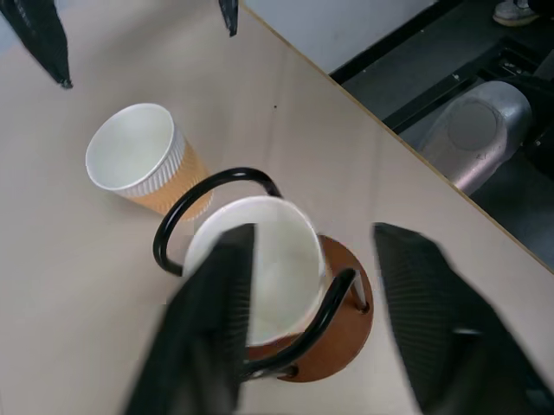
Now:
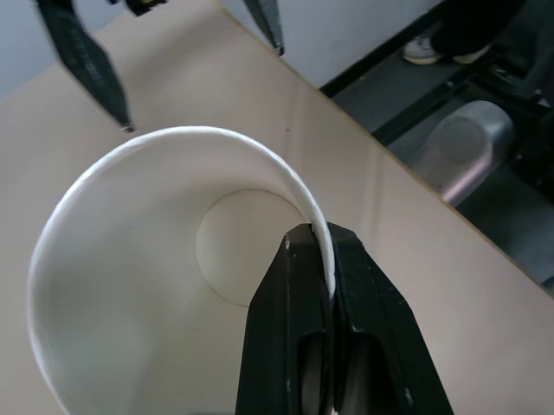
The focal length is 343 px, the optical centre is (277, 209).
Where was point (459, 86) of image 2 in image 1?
[465, 79]
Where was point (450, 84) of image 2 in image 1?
[456, 77]
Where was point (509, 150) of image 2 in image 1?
[525, 135]
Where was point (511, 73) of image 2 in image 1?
[520, 67]
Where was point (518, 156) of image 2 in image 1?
[537, 143]
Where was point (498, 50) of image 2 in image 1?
[508, 43]
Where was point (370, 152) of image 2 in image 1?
[370, 129]
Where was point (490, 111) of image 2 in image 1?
[505, 92]
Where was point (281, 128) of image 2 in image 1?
[270, 103]
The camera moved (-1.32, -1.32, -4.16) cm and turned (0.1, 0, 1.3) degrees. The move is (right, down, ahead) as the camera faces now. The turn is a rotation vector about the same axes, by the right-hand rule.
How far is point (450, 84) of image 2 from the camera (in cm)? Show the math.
In image 1: (456, 77)
Lens distortion: small
With the camera's turn undone = (456, 77) rotated by (-0.1, 0, -1.3) degrees = (453, 74)
Disparity in y = 74 - 84 = -10 px
Pixels from centre = 74 - 209 = -135 px
Depth = (focal length × move down - pixels from centre × move ahead) / disparity = (343 × (-1.32) - (-135) × (-4.16)) / (-10) = (-452.76 - 561.6) / (-10) = -1014.36 / (-10) = 101.4 cm
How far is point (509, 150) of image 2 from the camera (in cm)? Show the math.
In image 1: (525, 135)
Lens distortion: small
With the camera's turn undone = (525, 135) rotated by (-0.1, 0, -1.3) degrees = (523, 130)
Disparity in y = 130 - 150 = -20 px
Pixels from centre = 130 - 209 = -79 px
Depth = (focal length × move down - pixels from centre × move ahead) / disparity = (343 × (-1.32) - (-79) × (-4.16)) / (-20) = (-452.76 - 328.64) / (-20) = -781.4 / (-20) = 39.1 cm
